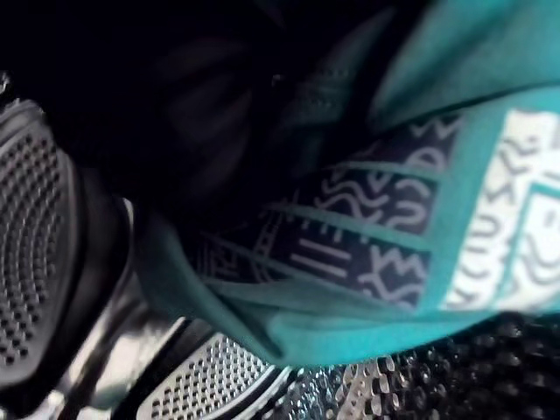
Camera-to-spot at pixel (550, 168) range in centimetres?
4.6 centimetres
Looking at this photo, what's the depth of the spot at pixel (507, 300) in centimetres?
4.9 centimetres
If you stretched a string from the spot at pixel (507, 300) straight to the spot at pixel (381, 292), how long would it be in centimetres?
2.1 centimetres
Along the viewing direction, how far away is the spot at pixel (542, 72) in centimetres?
4.4 centimetres
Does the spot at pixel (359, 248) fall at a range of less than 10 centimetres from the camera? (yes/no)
yes
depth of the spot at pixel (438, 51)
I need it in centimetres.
4.9 centimetres
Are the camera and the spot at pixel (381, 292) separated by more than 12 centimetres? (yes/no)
no
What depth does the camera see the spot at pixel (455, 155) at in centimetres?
4.8 centimetres
